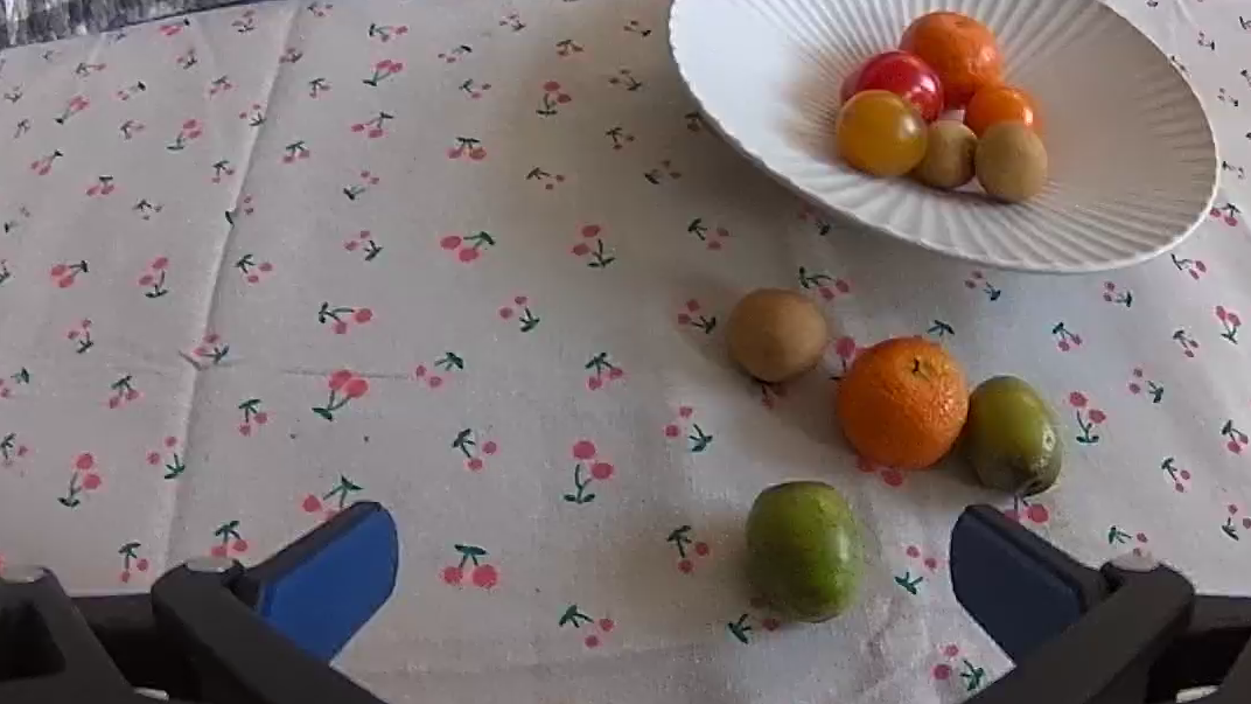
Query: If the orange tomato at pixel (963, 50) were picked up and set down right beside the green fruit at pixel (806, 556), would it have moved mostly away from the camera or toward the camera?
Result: Toward the camera
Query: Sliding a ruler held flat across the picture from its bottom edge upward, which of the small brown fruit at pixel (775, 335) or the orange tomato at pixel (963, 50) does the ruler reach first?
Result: The small brown fruit
